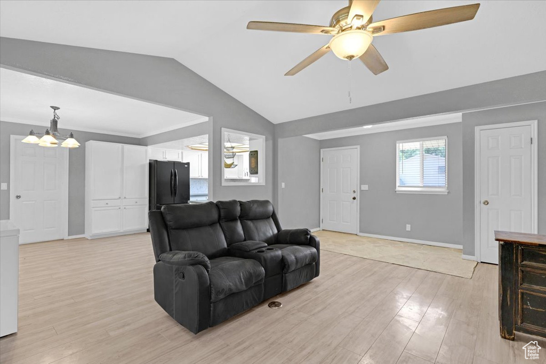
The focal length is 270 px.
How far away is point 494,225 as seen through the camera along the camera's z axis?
3906 mm

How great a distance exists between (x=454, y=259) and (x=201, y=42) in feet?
15.4

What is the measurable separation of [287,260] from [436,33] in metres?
2.65

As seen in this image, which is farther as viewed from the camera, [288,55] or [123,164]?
[123,164]

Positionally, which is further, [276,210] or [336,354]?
[276,210]

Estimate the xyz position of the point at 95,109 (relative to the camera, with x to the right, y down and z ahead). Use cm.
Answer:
(-299, -122, 450)

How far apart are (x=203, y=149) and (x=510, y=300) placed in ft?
21.4

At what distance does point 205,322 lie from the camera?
2.07 m

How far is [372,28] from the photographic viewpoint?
5.43ft

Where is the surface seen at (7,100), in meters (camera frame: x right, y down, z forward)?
(-4.06, -1.24, 4.07)

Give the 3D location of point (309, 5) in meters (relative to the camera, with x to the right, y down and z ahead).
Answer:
(0.33, -1.58, 2.38)

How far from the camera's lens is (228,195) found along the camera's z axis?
423 centimetres

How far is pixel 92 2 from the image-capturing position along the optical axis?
2.01m

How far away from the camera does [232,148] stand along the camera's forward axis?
5066 millimetres

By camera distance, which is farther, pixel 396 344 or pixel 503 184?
pixel 503 184

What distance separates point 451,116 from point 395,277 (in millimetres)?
3003

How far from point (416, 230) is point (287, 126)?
3.26 meters

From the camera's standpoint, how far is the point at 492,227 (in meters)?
3.93

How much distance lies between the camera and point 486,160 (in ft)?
12.9

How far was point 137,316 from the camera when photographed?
7.93 feet

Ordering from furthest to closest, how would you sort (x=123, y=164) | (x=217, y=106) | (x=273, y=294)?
(x=123, y=164)
(x=217, y=106)
(x=273, y=294)

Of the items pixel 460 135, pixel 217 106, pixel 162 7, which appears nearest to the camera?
pixel 162 7

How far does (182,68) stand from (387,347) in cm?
380
